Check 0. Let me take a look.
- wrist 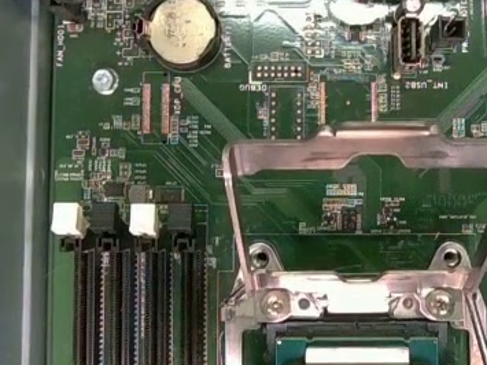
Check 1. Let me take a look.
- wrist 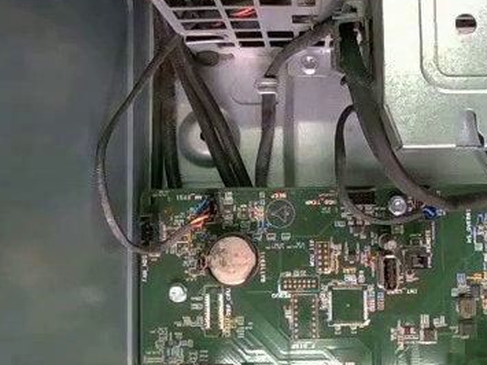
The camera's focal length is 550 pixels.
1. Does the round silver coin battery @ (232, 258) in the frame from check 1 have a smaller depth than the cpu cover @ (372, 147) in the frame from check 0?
No
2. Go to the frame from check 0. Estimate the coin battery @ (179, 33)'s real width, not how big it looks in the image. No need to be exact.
1 inch
